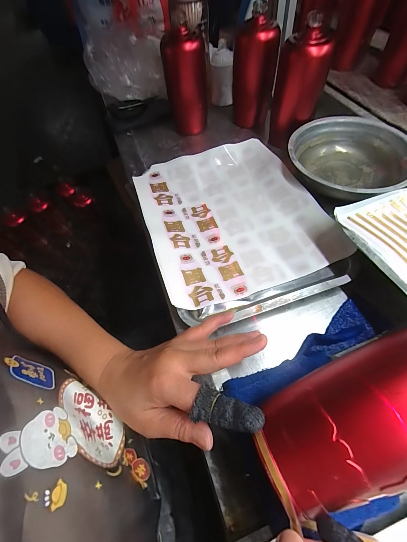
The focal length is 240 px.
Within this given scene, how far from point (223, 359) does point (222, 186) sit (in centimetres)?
33.2

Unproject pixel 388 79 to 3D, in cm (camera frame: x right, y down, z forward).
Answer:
(40.8, -42.4, 53.1)

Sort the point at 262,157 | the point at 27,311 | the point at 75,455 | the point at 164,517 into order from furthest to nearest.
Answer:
1. the point at 262,157
2. the point at 27,311
3. the point at 164,517
4. the point at 75,455

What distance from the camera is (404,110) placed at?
0.486 meters

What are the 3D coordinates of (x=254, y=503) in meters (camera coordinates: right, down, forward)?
(0.045, 0.205, 0.212)

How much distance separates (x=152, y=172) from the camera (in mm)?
460

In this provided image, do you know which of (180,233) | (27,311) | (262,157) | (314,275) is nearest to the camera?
(27,311)

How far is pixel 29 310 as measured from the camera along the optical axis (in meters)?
0.291

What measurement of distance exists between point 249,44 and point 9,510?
2.145 feet

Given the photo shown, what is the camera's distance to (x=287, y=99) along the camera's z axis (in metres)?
0.448

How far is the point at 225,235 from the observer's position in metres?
0.386

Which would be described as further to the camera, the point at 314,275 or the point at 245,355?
the point at 314,275

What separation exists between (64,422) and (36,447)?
2.6cm

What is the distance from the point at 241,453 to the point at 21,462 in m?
0.182

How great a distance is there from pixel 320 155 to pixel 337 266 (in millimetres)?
245

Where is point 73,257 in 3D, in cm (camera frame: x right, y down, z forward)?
(-51.5, -5.3, 95.3)

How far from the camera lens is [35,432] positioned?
0.170 m

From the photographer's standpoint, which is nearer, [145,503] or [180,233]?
[145,503]

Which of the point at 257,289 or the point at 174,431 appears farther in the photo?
the point at 257,289

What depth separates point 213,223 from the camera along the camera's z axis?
0.404 metres

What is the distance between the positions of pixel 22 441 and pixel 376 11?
90.3 centimetres

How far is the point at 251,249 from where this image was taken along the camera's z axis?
0.369 m

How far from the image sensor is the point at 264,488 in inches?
8.52
